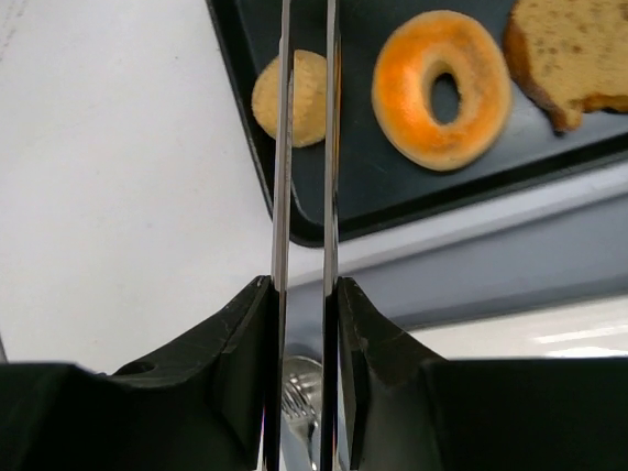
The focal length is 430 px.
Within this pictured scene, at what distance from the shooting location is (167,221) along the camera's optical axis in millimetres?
391

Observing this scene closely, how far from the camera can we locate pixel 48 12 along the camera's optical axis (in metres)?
0.42

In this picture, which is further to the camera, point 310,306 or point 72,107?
point 72,107

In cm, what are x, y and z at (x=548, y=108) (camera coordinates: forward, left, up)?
(26.3, -14.5, 7.9)

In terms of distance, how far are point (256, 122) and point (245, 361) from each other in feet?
0.86

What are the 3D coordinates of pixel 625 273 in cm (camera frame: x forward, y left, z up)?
(25.7, -19.0, -2.3)

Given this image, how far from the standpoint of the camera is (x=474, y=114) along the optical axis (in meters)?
0.26

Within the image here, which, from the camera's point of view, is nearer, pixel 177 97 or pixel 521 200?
pixel 521 200

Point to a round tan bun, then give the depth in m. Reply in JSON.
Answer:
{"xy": [267, 100], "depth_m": 0.305}

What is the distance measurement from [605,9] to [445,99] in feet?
0.32

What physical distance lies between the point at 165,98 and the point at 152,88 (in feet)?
0.06

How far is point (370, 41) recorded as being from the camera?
308mm

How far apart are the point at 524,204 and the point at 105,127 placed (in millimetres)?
368

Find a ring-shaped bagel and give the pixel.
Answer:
(441,87)

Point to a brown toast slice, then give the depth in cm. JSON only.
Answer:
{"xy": [597, 40], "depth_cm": 24.2}

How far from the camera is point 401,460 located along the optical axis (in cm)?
4.8

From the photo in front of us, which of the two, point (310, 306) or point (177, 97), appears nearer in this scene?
point (310, 306)

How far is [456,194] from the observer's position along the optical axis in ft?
0.95

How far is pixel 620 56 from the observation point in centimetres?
23.8

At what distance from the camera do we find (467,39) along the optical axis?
253mm
